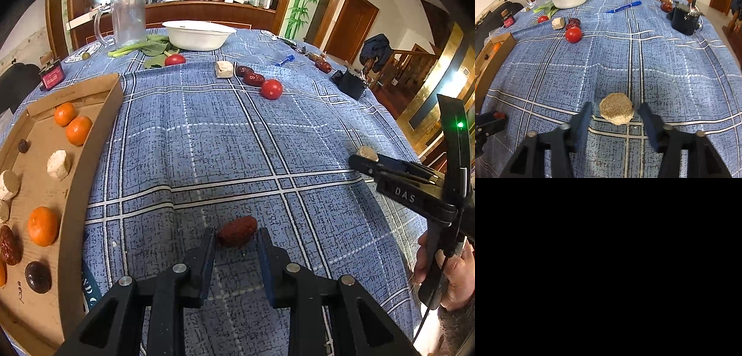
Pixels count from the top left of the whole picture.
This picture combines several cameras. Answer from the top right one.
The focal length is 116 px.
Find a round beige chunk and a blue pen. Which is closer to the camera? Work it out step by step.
Round beige chunk: pixel (616, 108), depth ≈ 10.3 cm
Blue pen: pixel (624, 7), depth ≈ 27.5 cm
Depths: 10.3 < 27.5
Closer to the camera: round beige chunk
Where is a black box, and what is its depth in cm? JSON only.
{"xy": [685, 21], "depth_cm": 18.1}
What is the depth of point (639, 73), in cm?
15.2
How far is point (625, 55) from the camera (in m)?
0.17
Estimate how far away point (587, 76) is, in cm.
15.4
